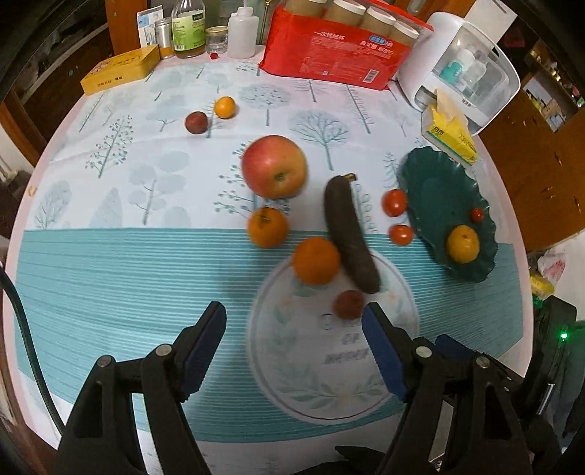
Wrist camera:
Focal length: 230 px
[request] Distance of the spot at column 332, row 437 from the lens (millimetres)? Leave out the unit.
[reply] 180
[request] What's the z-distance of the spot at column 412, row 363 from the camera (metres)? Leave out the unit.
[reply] 0.067
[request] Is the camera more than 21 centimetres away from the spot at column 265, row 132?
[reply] yes
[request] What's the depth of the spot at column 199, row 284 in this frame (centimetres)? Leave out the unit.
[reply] 20.9
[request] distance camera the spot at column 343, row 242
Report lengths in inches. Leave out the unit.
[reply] 8.8
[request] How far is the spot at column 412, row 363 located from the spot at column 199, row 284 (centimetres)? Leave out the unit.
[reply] 19.7
